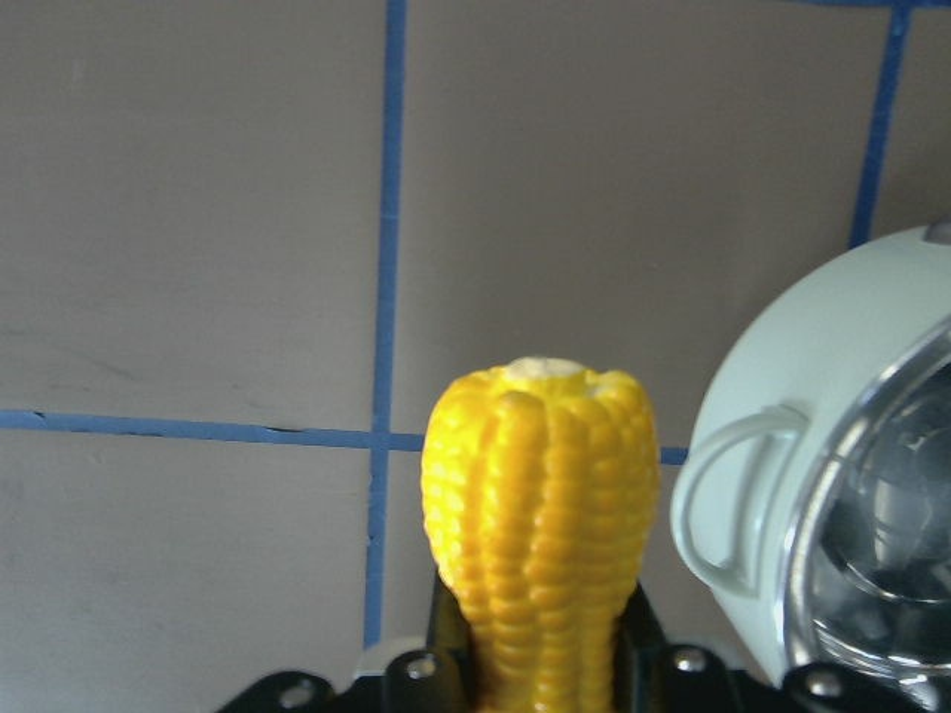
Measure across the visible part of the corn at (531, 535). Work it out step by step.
Actual span ≈ 4.2 cm
Edge pixels: (427, 535), (647, 535)
Apparent span = 647 - 427 = 220 px
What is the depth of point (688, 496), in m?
0.260
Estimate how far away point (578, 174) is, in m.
0.340
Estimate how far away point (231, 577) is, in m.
0.389
